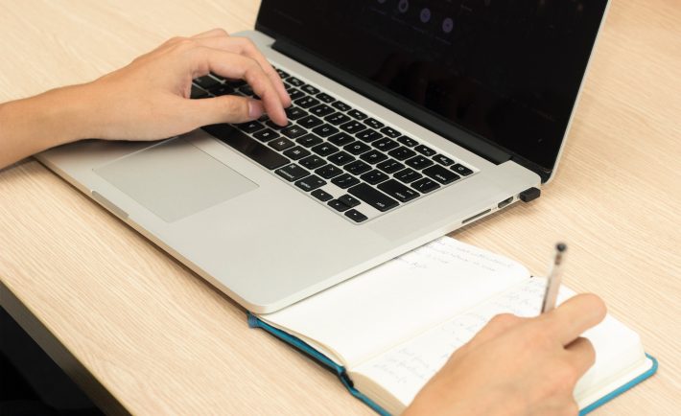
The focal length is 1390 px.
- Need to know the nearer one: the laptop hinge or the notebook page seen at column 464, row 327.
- the notebook page
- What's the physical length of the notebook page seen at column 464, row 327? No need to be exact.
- 192 millimetres
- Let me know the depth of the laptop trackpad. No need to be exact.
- 1096 millimetres
